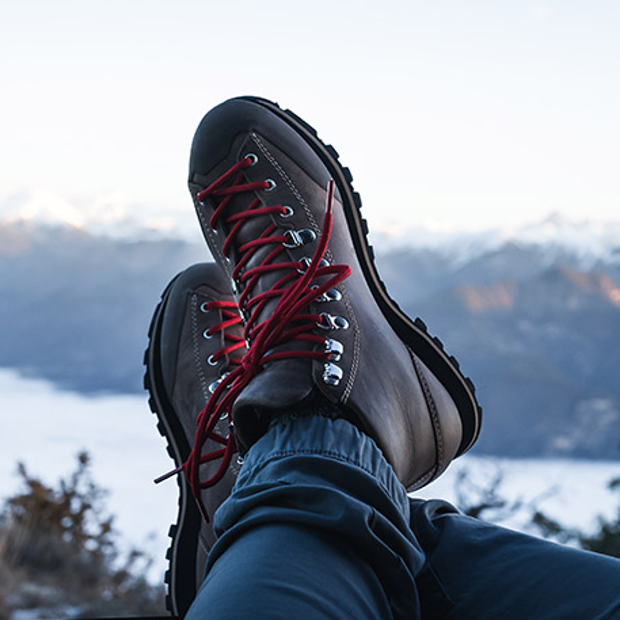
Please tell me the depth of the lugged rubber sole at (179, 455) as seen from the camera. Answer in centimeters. 84.3
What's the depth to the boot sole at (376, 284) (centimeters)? 83.5
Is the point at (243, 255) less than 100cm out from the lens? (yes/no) Yes.
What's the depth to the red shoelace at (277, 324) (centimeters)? 75.7
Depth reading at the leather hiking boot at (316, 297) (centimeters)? 77.9
